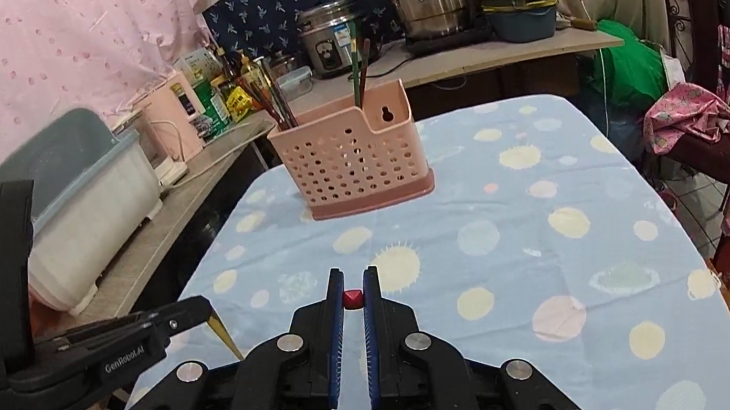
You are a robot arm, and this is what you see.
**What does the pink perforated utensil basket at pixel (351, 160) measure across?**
7.2 inches

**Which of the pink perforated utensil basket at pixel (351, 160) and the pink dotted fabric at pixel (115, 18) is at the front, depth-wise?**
The pink perforated utensil basket

